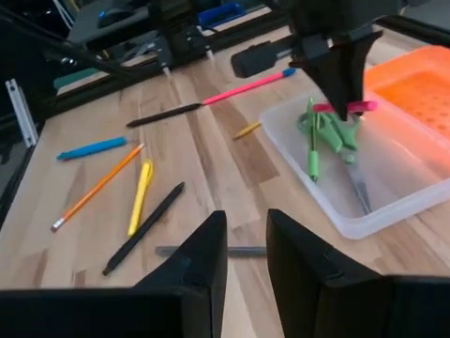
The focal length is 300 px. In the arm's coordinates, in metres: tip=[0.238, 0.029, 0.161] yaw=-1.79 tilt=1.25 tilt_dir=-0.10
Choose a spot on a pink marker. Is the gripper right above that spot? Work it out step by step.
Pink marker: at (363, 106)
Where the gripper would land: below the image
Error right in the image ~ 0.103 m
Error up in the image ~ 0.184 m
Image right, in the arm's axes = (cos(yaw), sin(yaw)) = (cos(-1.79), sin(-1.79)) = (-0.217, -0.976)
Image up, in the arm's axes = (-sin(yaw), cos(yaw)) = (0.976, -0.217)
Move = error right * image right + error up * image up = 0.103 * (-0.217, -0.976) + 0.184 * (0.976, -0.217) = (0.157, -0.140) m
Target = tip + move = (0.238, 0.029) + (0.157, -0.140) = (0.395, -0.111) m
Distance to move = sqrt(0.157**2 + (-0.140)**2) = 0.210 m
Lined up (within 0.02 m)? 0.210 >= 0.02, so no
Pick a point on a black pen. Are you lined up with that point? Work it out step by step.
Black pen: at (129, 244)
Where the gripper would land: below the image
Error right in the image ~ -0.168 m
Error up in the image ~ 0.138 m
Image right, in the arm's axes = (cos(yaw), sin(yaw)) = (cos(-1.79), sin(-1.79)) = (-0.217, -0.976)
Image up, in the arm's axes = (-sin(yaw), cos(yaw)) = (0.976, -0.217)
Move = error right * image right + error up * image up = -0.168 * (-0.217, -0.976) + 0.138 * (0.976, -0.217) = (0.171, 0.134) m
Target = tip + move = (0.238, 0.029) + (0.171, 0.134) = (0.409, 0.163) m
Distance to move = sqrt(0.171**2 + 0.134**2) = 0.217 m
Lined up (within 0.02 m)? 0.217 >= 0.02, so no
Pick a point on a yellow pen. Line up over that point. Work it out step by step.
Yellow pen: at (146, 168)
Where the gripper would land: below the image
Error right in the image ~ -0.169 m
Error up in the image ~ 0.265 m
Image right, in the arm's axes = (cos(yaw), sin(yaw)) = (cos(-1.79), sin(-1.79)) = (-0.217, -0.976)
Image up, in the arm's axes = (-sin(yaw), cos(yaw)) = (0.976, -0.217)
Move = error right * image right + error up * image up = -0.169 * (-0.217, -0.976) + 0.265 * (0.976, -0.217) = (0.295, 0.107) m
Target = tip + move = (0.238, 0.029) + (0.295, 0.107) = (0.533, 0.136) m
Distance to move = sqrt(0.295**2 + 0.107**2) = 0.314 m
Lined up before moving (within 0.02 m)? 0.314 >= 0.02, so no
